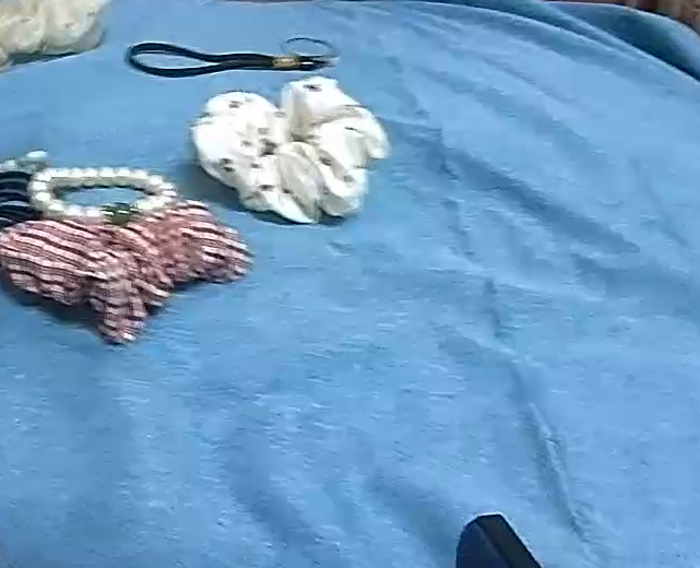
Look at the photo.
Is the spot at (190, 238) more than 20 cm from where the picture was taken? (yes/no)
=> Yes
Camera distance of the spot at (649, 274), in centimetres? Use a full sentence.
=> Seen from the camera, the spot at (649, 274) lies at a depth of 31.9 cm.
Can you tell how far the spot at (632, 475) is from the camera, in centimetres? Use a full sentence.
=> Relative to the camera, the spot at (632, 475) sits at a depth of 23.1 cm.
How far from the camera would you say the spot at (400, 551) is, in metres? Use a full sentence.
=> The estimated depth of the spot at (400, 551) from the camera is 0.199 m.
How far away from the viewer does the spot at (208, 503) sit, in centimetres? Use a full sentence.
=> The spot at (208, 503) has a depth from the camera of 20.3 cm.
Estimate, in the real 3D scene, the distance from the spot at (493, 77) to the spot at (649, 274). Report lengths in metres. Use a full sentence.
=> Going straight from the spot at (493, 77) to the spot at (649, 274) covers 0.207 m.
